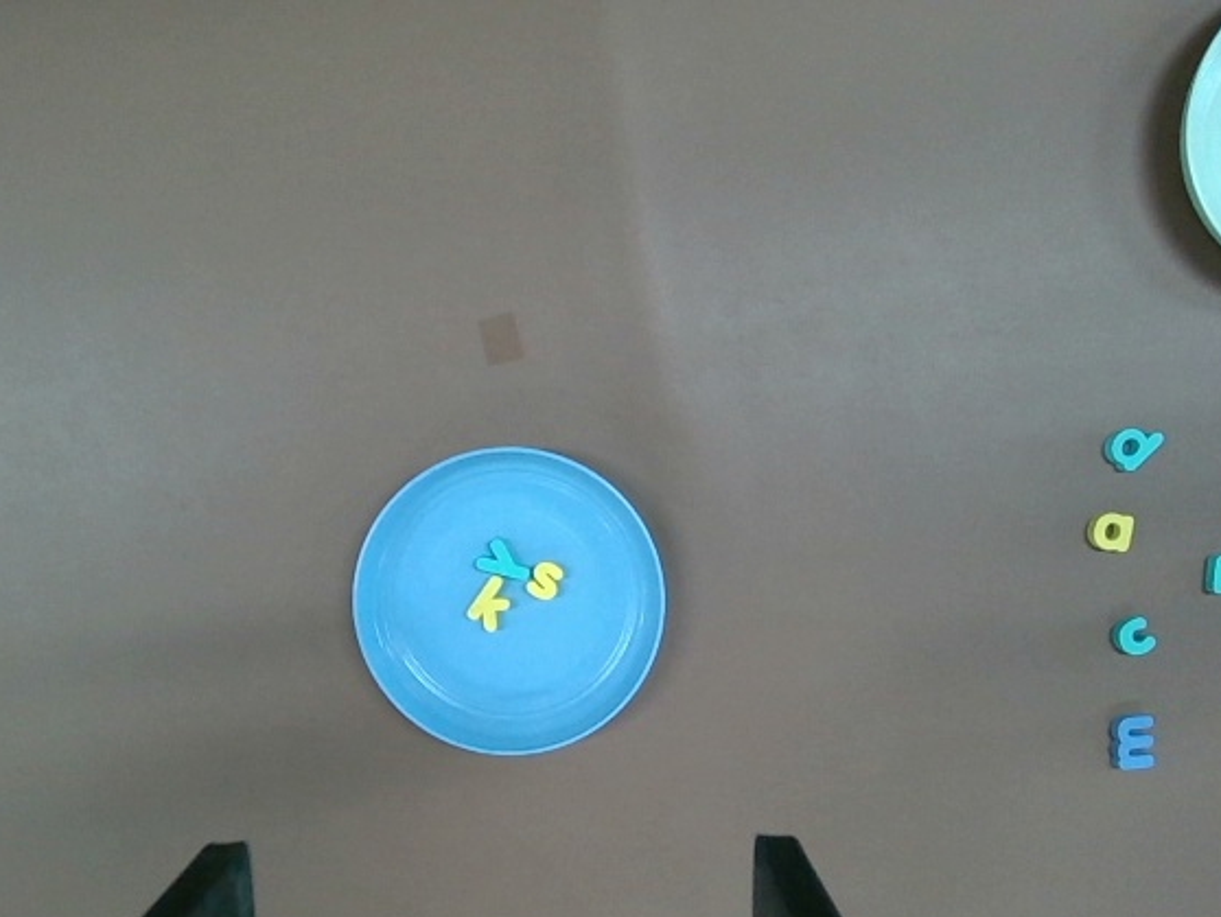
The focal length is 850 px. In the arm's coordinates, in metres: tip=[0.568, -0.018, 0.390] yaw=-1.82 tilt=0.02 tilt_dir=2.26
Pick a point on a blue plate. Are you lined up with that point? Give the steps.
Blue plate: pixel (521, 679)
Going straight down, the gripper lands at: (553, 566)
Error right in the picture ≈ -0.023 m
Error up in the picture ≈ -0.074 m
Picture right, in the arm's axes = (cos(yaw), sin(yaw)) = (cos(-1.82), sin(-1.82)) = (-0.247, -0.969)
Picture up, in the arm's axes = (-sin(yaw), cos(yaw)) = (0.969, -0.247)
Move = error right × picture right + error up × picture up = -0.023 × (-0.247, -0.969) + (-0.074) × (0.969, -0.247) = (-0.066, 0.041) m
New position = tip + move = (0.568, -0.018) + (-0.066, 0.041) = (0.502, 0.023) m
Length of the move = √((-0.066)² + 0.041²) = 0.078 m
Lined up (within 0.02 m)? 0.078 ≥ 0.02, so no
